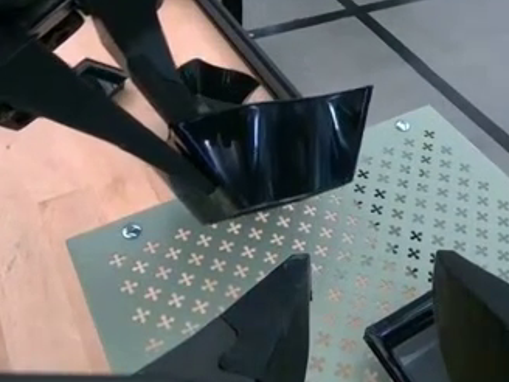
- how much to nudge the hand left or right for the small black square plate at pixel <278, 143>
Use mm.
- From here, 26 mm left.
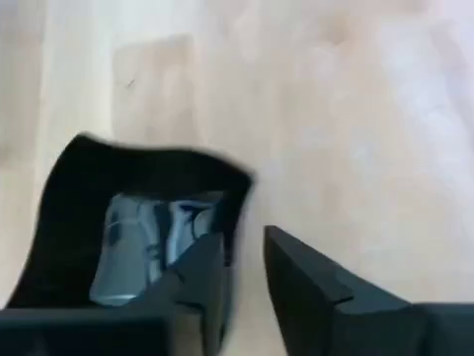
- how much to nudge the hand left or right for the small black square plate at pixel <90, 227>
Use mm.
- From here, 70 mm left.
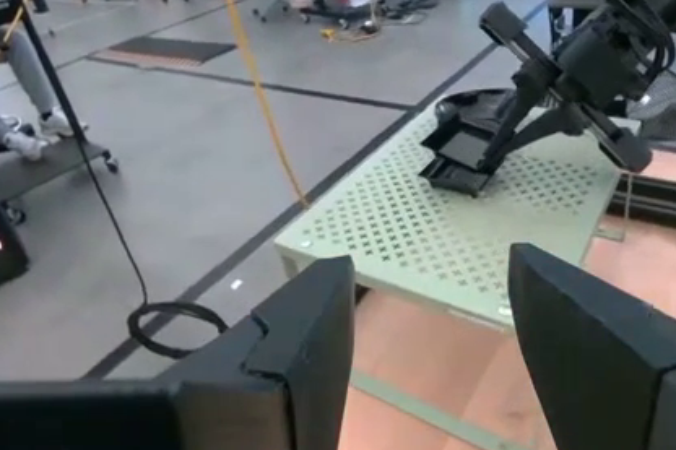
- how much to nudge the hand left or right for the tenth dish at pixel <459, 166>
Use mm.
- From here, 63 mm right.
